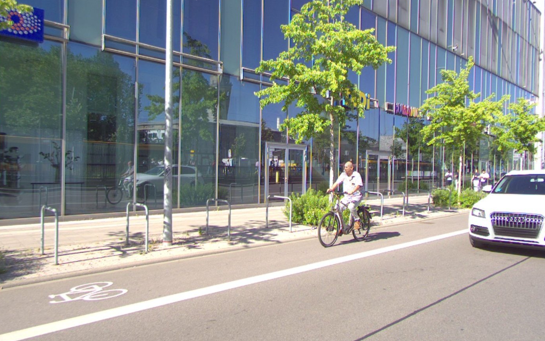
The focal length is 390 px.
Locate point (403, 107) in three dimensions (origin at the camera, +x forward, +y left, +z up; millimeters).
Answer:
(21636, -6931, 3265)

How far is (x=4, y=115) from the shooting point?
871 cm

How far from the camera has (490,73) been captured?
31589 mm

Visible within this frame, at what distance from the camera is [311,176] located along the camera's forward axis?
16.6 m

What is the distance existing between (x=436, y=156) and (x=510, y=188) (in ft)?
51.4

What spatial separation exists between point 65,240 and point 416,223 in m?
9.73

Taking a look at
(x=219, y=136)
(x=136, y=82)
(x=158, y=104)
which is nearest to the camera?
(x=136, y=82)

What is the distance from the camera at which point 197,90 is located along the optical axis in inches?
601

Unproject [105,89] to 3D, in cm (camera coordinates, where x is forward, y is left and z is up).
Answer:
(1041, 461, 217)

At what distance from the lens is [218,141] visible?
13208mm

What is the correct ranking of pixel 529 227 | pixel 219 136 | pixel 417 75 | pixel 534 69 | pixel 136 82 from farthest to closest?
pixel 534 69
pixel 417 75
pixel 219 136
pixel 136 82
pixel 529 227

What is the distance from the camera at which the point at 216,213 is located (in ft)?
39.7

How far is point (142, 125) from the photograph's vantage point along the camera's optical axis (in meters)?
11.2

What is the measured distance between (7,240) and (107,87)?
4934mm

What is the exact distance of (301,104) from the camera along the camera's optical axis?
11.7 metres

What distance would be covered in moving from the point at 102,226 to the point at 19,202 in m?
2.08

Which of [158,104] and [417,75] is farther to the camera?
[417,75]

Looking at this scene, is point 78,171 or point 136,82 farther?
point 78,171

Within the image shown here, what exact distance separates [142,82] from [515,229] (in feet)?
32.2

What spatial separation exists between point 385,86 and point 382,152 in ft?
10.9

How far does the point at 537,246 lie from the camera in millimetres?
7856

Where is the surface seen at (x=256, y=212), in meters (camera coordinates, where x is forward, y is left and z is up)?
(12.74, 0.55, -1.34)

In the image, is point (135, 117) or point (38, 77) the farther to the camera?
point (135, 117)
